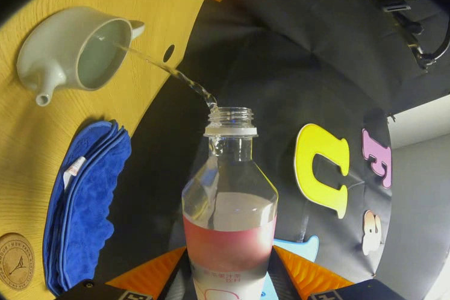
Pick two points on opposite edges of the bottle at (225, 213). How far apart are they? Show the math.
Real span ≈ 5.3 cm
Edges: (183, 213), (276, 213)
Span in the image = 276 − 183 = 93 px
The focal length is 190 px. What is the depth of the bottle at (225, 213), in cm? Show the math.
Distance = focal length × real span ÷ span in the image = 190 × 5.3 ÷ 93 = 10.8 cm
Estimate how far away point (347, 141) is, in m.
0.731
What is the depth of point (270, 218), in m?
0.104
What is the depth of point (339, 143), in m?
0.701
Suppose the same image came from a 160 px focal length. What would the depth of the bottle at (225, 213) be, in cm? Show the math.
Distance = focal length × real span ÷ span in the image = 160 × 5.3 ÷ 93 = 9.1 cm
